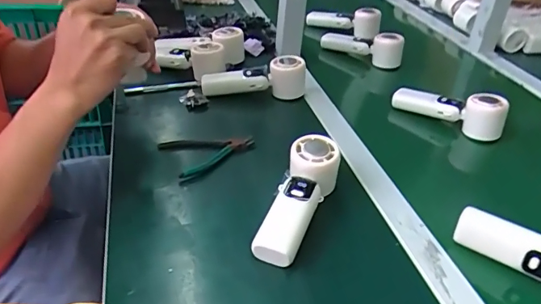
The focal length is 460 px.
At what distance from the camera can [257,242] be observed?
0.440 meters

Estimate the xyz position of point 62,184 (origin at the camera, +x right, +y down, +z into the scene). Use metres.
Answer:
(-0.393, 0.062, 0.865)

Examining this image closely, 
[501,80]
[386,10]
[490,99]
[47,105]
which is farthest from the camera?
[386,10]

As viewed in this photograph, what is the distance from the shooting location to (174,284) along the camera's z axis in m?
0.428

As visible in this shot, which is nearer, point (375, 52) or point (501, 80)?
point (375, 52)

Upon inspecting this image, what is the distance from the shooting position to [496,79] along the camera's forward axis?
103.9 cm

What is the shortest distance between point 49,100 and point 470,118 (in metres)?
0.561

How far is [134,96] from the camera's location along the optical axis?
2.417ft

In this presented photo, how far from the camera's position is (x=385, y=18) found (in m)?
1.344

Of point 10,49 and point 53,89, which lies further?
point 10,49

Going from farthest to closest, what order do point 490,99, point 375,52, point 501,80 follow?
point 501,80 → point 375,52 → point 490,99

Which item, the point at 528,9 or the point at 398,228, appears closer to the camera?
the point at 398,228

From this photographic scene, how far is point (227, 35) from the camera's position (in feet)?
2.599

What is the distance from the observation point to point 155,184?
1.748ft

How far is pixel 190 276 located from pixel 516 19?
0.968m

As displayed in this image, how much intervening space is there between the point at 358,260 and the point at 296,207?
82 mm

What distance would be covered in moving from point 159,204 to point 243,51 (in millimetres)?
370

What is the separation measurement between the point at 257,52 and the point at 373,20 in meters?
0.281

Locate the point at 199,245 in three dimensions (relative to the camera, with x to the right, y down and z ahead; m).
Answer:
(-0.072, 0.095, 0.467)

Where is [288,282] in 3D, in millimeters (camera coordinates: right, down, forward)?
(18, 126, 445)

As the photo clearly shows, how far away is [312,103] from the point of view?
72.6cm

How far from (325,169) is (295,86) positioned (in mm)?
249

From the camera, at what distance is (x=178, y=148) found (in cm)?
60.8
